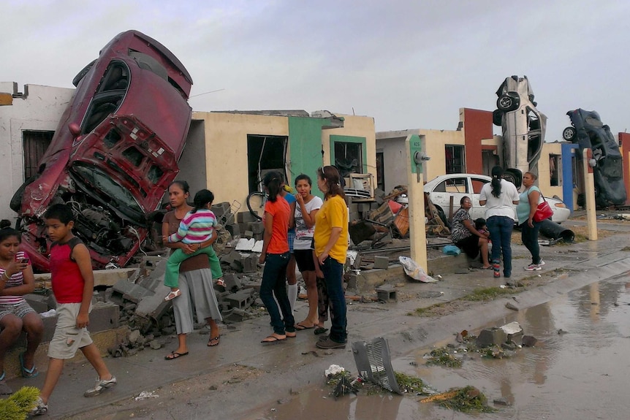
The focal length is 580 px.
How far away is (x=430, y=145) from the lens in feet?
67.1

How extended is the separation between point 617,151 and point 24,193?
2708cm

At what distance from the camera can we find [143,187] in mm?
9328

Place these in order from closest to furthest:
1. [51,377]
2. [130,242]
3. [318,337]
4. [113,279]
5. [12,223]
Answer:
[51,377], [318,337], [113,279], [130,242], [12,223]

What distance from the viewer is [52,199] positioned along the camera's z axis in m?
8.30

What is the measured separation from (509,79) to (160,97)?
16.6 metres

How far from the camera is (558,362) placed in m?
5.34

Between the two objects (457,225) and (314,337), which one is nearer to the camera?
(314,337)

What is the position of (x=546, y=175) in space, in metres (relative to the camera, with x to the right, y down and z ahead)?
(9.74, -1.45, 24.30)

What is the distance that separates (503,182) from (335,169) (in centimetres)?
453

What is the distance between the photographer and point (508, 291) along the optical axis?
848cm

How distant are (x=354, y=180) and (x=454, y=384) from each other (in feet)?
39.1

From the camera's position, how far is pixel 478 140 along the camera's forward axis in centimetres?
2230

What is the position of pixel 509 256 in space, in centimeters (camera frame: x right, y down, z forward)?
(316, 76, 935)

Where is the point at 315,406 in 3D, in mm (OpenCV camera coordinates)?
(3, 1499, 4398)

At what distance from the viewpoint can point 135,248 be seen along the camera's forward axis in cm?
909

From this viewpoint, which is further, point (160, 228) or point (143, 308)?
point (160, 228)

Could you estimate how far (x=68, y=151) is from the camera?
892 centimetres

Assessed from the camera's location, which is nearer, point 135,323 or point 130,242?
point 135,323

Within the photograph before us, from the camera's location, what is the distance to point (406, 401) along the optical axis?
14.6 feet

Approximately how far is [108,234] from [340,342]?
16.0 feet

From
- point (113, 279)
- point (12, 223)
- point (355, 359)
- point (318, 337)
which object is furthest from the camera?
point (12, 223)

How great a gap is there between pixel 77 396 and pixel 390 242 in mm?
9114
